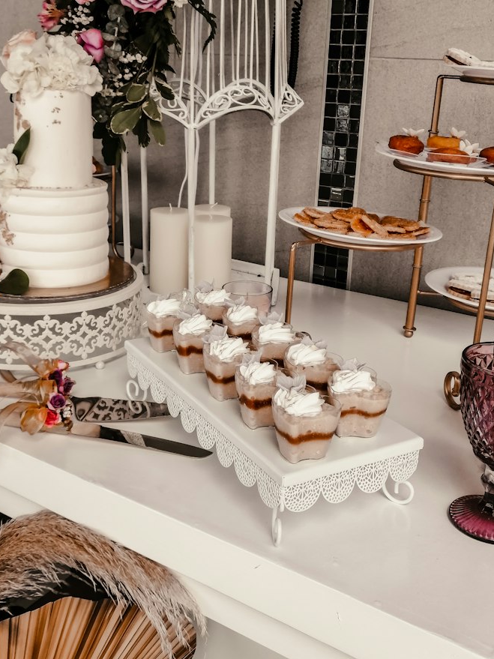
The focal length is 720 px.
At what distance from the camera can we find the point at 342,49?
1451 millimetres

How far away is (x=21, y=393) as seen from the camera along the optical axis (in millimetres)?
1013

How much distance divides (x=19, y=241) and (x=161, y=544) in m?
0.55

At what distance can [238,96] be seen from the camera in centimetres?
127

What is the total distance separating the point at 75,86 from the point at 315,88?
621mm

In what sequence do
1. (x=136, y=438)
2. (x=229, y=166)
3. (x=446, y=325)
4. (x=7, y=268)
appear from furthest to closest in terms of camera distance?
1. (x=229, y=166)
2. (x=446, y=325)
3. (x=7, y=268)
4. (x=136, y=438)

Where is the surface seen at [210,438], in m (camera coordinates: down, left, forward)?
(0.13, 0.04, 0.87)

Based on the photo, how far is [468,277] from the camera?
127cm

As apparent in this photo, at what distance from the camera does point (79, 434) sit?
949mm

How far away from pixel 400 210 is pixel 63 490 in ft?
3.03

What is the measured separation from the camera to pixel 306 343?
2.83ft

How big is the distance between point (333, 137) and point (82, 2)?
616 millimetres

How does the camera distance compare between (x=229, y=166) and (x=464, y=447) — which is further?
(x=229, y=166)

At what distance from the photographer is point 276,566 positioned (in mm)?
731

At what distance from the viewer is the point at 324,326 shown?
134 centimetres

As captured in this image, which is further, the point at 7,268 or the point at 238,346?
the point at 7,268

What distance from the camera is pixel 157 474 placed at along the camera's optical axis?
88 centimetres

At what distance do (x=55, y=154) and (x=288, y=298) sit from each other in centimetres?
46

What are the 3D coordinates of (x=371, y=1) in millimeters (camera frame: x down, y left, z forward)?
(-649, -247, 1393)

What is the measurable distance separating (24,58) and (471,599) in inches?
35.4

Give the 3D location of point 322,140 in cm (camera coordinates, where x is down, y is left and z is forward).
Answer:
(-41, -16, 153)

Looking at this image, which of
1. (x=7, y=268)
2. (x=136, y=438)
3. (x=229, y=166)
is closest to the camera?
(x=136, y=438)
